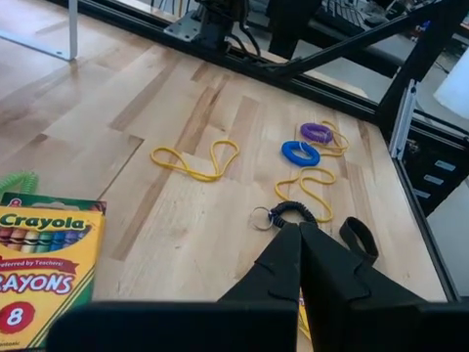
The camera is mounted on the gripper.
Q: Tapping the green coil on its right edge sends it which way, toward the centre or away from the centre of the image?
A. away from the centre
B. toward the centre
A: A.
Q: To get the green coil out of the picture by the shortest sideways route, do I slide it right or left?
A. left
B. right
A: A.
